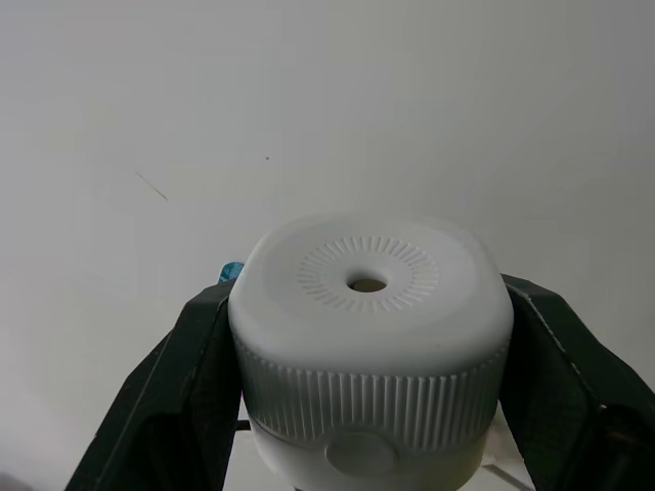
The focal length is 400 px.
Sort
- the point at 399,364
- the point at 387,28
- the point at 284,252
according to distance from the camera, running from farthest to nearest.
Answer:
the point at 387,28, the point at 284,252, the point at 399,364

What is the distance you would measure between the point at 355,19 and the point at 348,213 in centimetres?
12.2

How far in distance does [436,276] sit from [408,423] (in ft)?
0.092

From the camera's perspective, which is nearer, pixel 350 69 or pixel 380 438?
pixel 380 438

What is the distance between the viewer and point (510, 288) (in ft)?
0.263

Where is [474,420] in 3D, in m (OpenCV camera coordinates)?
(0.026, 0.032, 0.071)

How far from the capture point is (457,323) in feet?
0.222

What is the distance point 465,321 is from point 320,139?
0.173 m

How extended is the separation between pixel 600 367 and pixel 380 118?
0.549 ft

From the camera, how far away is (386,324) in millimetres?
68

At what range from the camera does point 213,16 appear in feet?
0.658

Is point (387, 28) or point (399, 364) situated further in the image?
point (387, 28)

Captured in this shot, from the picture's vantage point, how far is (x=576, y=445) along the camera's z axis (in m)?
0.061

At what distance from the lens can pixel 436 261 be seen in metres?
0.085

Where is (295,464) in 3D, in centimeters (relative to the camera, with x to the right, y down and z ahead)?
(-0.6, 4.2, 7.6)

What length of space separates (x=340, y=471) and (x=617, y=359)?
51 mm

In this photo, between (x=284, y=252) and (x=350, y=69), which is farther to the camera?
(x=350, y=69)

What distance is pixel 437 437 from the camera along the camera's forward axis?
2.74 inches

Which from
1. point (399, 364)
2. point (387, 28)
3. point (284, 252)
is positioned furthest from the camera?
point (387, 28)

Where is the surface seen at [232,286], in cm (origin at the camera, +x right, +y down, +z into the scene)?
(-2.0, 0.9, 8.6)

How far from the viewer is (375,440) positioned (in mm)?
70

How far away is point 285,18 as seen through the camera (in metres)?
0.190
